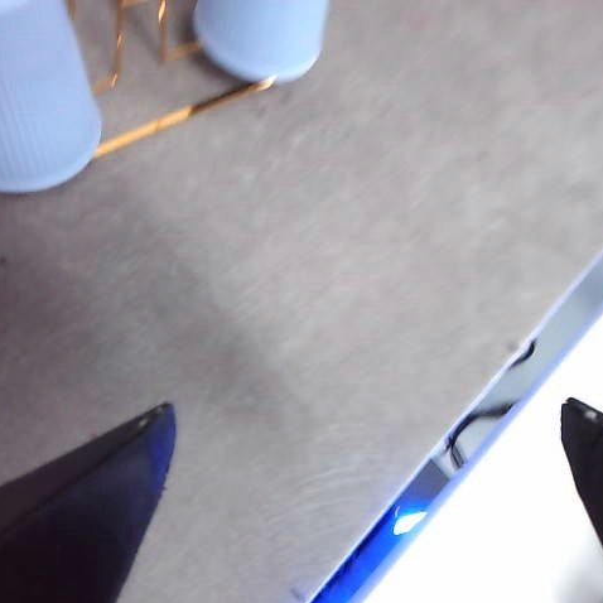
<question>Looking down from my wrist, is the cups at (19, 102) off to my left? Reply YES or NO.</question>
<answer>YES.</answer>
<question>in gripper-cam coordinates, is the cups at (19, 102) an up move or a down move?</question>
<answer>Up.</answer>
<question>gripper pushed 0.2 meters where it points... still short of the cups at (19, 102)? Reply YES or NO.</question>
<answer>NO.</answer>
